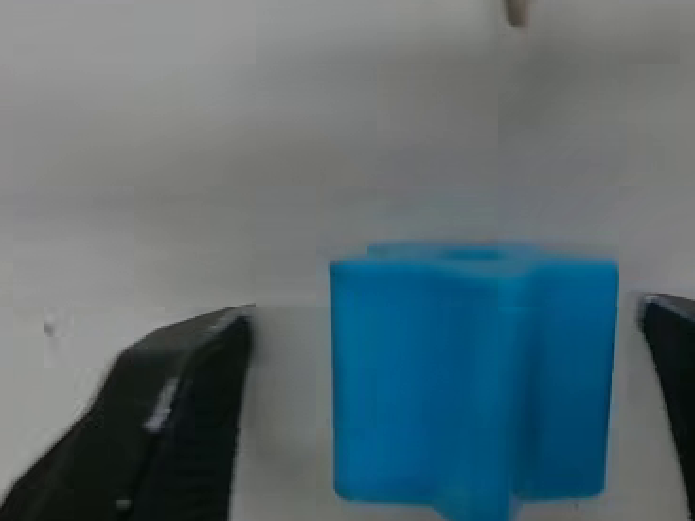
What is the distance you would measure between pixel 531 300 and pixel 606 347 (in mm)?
12

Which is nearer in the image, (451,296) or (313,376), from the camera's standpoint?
(451,296)

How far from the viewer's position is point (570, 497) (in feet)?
0.292

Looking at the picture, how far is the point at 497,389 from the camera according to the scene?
3.13 inches

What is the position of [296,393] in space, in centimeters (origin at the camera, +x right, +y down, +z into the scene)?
(-0.7, 1.8, 10.3)

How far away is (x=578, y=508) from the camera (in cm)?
9.6

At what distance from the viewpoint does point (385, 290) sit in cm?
8.5

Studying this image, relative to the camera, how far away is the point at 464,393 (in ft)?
0.268

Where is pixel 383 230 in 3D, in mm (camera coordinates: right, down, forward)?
(5, -4, 101)

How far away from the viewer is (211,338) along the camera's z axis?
0.292ft

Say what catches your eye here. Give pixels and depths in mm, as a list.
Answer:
- star-shaped blue plastic bead (472,372): 81 mm

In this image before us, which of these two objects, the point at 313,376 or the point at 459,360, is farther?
the point at 313,376

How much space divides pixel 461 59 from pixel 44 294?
64 millimetres

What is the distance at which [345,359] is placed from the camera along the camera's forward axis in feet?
0.287

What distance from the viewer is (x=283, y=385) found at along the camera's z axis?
0.103m

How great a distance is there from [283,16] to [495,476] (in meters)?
0.063

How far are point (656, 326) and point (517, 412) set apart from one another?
0.026m
